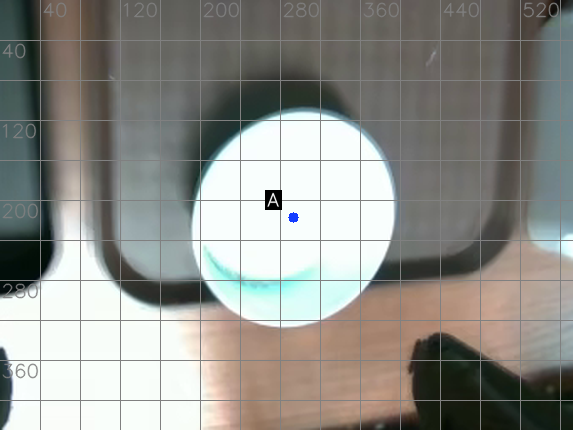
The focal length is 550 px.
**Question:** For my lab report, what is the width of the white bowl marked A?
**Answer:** About 12.2 cm.

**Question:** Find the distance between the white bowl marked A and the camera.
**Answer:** I'd estimate 34.3 cm.

